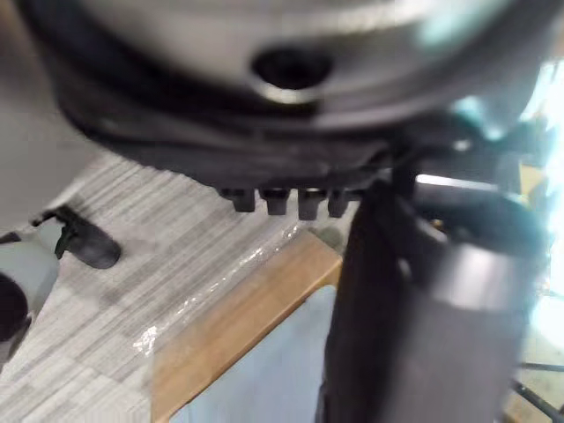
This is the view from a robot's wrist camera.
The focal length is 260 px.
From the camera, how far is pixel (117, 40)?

~1.5 inches

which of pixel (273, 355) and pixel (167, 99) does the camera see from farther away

pixel (273, 355)

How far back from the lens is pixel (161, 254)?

~25.5 inches

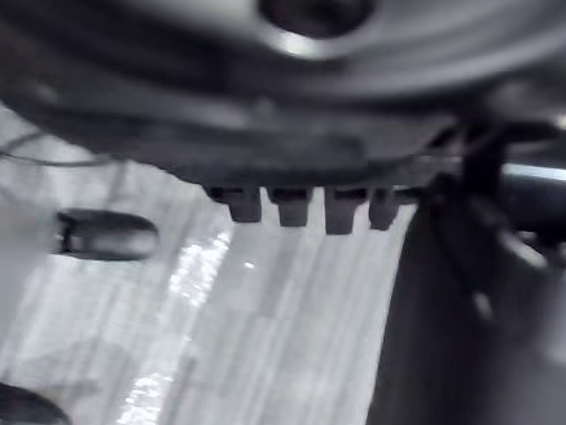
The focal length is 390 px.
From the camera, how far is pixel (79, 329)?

~23.4 inches

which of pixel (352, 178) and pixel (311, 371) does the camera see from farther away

pixel (311, 371)

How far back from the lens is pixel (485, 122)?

~1.9 inches

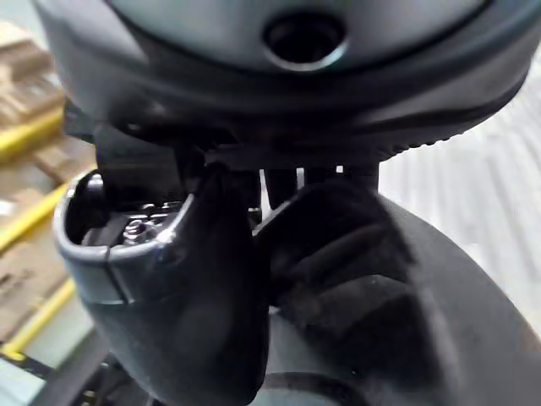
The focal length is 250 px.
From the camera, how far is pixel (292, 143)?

~2.5 inches

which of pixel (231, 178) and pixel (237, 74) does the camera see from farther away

pixel (231, 178)

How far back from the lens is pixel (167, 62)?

~1.9 inches

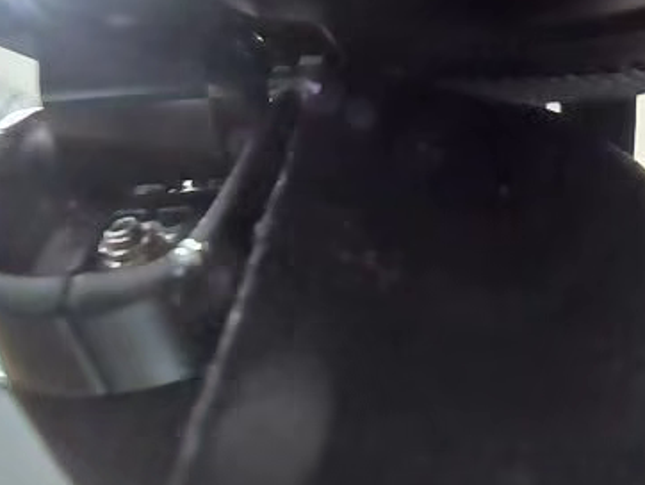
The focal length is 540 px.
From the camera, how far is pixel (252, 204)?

~2.7 inches

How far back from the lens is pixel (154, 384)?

~2.6 inches

